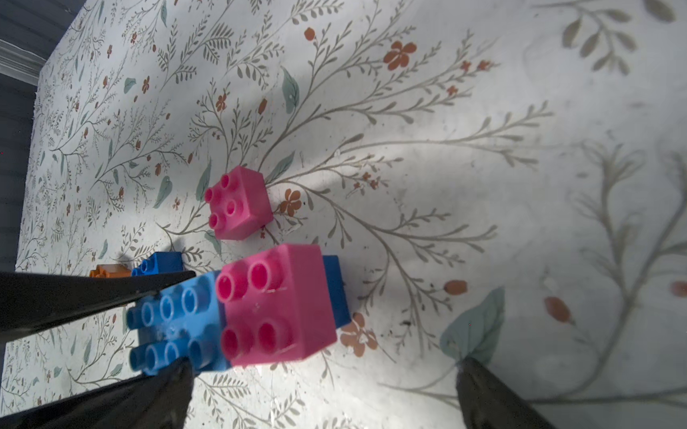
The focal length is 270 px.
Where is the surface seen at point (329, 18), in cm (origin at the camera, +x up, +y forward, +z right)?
(10.6, 15.7, -0.9)

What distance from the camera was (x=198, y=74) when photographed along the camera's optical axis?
222mm

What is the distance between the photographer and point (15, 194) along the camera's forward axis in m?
0.510

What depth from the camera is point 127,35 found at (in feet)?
1.026

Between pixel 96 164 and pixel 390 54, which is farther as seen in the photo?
pixel 96 164

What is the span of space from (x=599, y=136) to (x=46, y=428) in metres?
0.198

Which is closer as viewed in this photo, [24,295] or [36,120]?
[24,295]

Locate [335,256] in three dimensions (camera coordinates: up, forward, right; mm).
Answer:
(-20, 135, -5)

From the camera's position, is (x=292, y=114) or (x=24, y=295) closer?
(x=24, y=295)

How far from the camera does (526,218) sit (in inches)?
3.96

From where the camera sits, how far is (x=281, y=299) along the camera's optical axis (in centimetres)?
8.1

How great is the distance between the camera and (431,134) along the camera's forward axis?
0.396 feet

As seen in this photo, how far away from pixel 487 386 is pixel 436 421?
1.58 inches

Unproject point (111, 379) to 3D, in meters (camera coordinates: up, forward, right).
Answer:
(-0.148, 0.242, -0.222)

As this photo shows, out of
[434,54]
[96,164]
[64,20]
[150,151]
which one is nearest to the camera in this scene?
[434,54]

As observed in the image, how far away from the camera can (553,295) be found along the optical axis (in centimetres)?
9.4

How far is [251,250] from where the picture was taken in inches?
6.64

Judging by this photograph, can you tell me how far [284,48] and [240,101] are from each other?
0.047m

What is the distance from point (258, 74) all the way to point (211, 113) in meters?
0.053

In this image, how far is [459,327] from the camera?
10.7 cm

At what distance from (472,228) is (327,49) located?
4.73 inches

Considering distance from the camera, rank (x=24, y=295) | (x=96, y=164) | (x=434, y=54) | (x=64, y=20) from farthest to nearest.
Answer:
(x=64, y=20) > (x=96, y=164) > (x=434, y=54) > (x=24, y=295)

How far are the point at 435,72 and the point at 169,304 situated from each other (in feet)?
0.476
